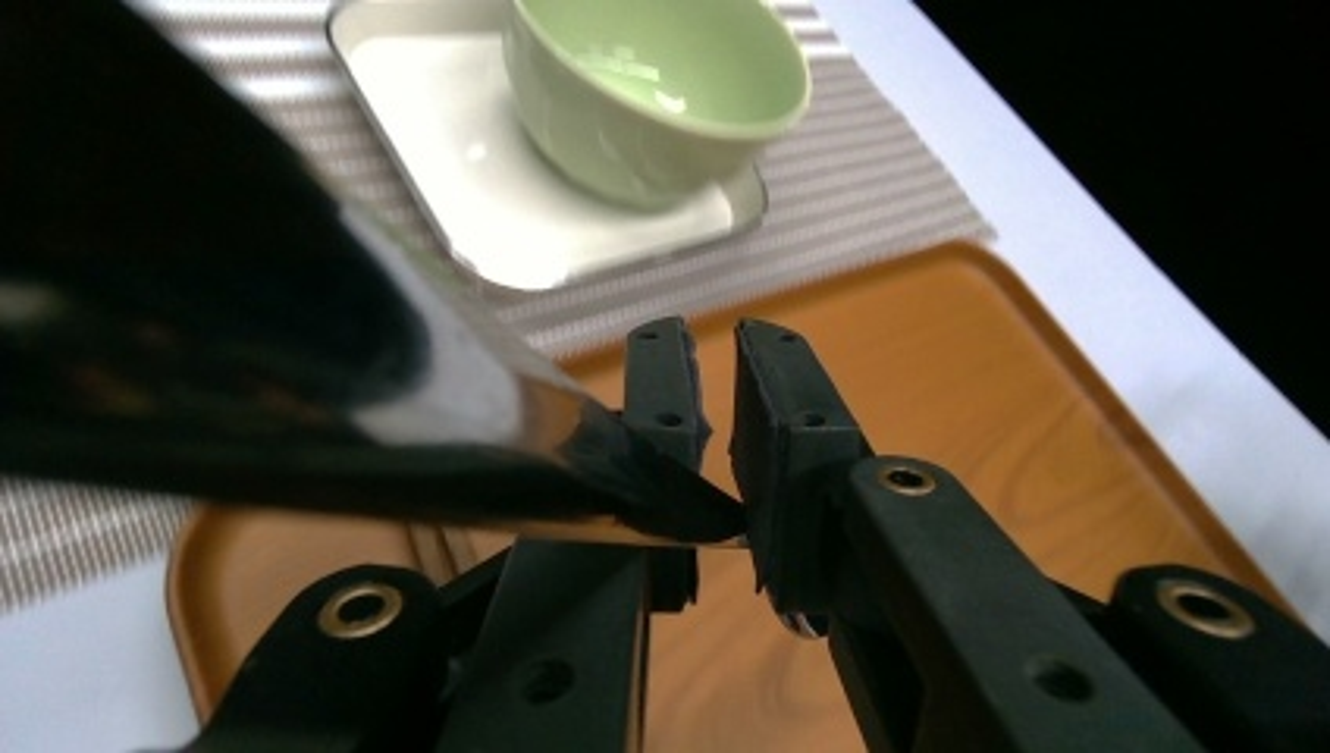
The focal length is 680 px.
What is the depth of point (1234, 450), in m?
0.378
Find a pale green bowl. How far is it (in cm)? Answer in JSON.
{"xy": [663, 86], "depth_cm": 31.3}
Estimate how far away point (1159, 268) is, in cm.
46.1
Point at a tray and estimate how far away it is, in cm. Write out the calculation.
Pixel: (537, 236)
Edge pixels: (331, 35), (663, 254)
Size in the image = sqrt((663 - 331)^2 + (254 - 35)^2) = 398 px
True size ≈ 15.0 cm
Distance from the camera = focal length * true size / size in the image = 680 * 15.0 / 398 = 25.6 cm
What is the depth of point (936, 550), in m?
0.063
